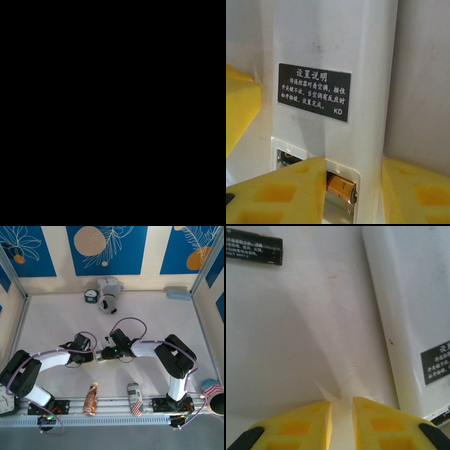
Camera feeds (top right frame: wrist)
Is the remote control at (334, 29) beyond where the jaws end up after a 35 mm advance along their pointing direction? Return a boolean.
False

